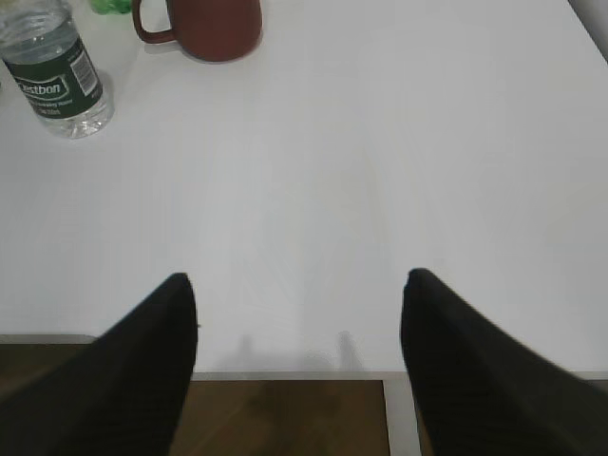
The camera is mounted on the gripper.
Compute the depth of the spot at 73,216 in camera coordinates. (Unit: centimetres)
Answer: 34.2
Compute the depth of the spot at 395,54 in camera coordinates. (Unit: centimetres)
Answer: 42.7
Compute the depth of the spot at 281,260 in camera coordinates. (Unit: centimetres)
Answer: 31.4
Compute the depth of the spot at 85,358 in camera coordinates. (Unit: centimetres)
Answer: 8.1
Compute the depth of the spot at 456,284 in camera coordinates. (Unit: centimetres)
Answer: 29.9
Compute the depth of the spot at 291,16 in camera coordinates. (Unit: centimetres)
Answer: 46.6
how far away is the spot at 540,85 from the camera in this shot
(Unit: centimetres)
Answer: 39.7
